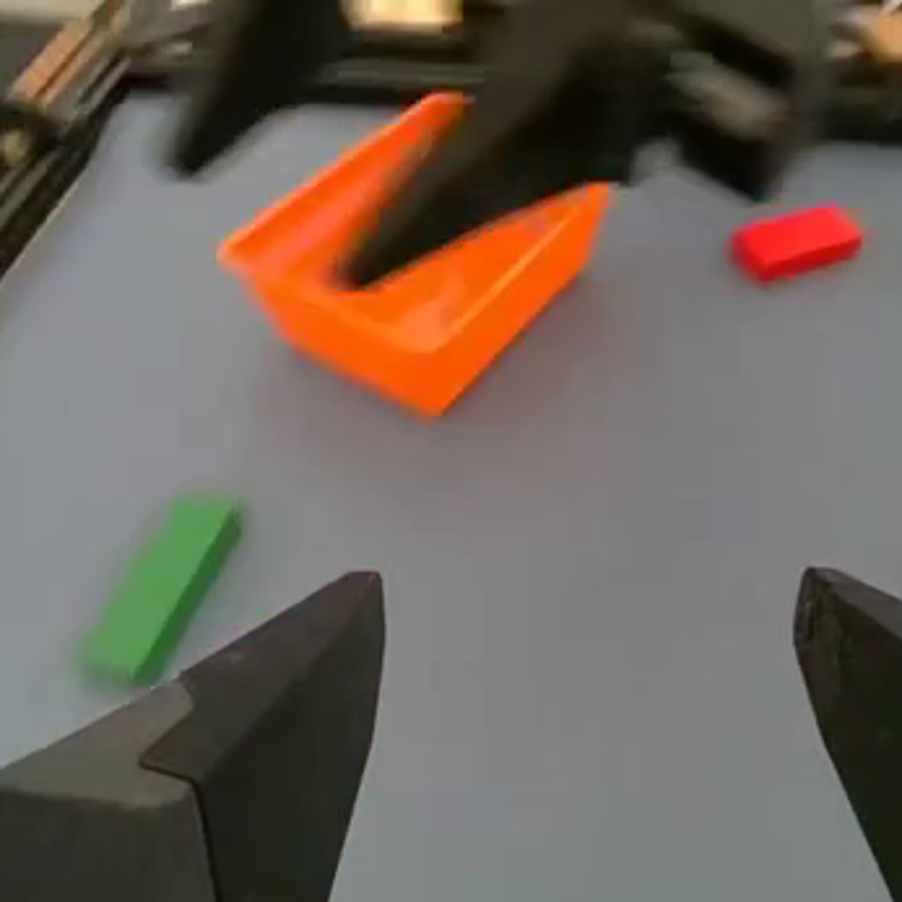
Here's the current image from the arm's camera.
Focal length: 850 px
Q1. With the gripper opened to 40 mm, will the green block seen at [159, 593] fit between the fingers? (Y/N)
A1. Y

Q2. I need the length of the green block seen at [159, 593]. Answer in millimeters.
A2. Maybe 74 mm.

